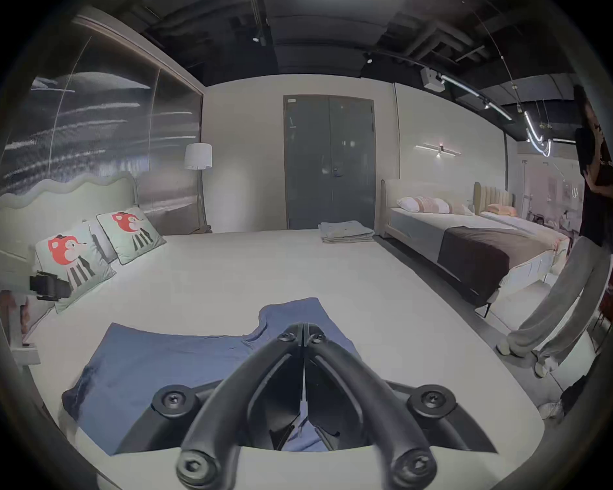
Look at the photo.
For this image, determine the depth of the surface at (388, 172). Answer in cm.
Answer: I'd say 267 centimetres.
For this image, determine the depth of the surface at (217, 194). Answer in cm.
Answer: I'd say 267 centimetres.
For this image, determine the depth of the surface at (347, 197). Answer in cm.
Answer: I'd say 280 centimetres.
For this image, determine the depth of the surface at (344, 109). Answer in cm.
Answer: I'd say 235 centimetres.
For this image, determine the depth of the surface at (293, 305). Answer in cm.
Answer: I'd say 49 centimetres.
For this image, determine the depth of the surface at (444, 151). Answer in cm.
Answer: I'd say 251 centimetres.
